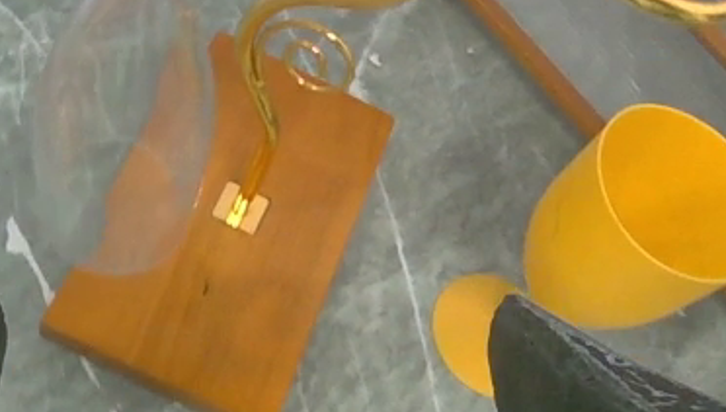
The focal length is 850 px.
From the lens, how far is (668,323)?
53.7 cm

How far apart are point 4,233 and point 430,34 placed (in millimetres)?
319

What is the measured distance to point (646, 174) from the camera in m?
0.40

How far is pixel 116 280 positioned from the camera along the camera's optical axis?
398 mm

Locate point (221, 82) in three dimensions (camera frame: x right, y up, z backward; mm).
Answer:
(-83, 71, -483)

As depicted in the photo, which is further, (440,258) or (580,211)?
(440,258)

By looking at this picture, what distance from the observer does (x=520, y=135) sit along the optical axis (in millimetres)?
573

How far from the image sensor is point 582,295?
0.37 metres

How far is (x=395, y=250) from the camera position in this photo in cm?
49.2

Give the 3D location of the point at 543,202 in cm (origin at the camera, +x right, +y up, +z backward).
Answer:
(8.0, 0.2, -39.0)

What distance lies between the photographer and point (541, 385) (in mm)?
123

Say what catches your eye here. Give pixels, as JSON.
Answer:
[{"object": "glass", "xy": [118, 104]}]

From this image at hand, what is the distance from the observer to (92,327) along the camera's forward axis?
384 mm

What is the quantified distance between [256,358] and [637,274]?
178mm

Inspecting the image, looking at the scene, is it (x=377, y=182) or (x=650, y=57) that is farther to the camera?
(x=650, y=57)

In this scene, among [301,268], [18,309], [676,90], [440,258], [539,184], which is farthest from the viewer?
[676,90]

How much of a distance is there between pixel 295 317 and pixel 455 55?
250 mm

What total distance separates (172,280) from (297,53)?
194mm
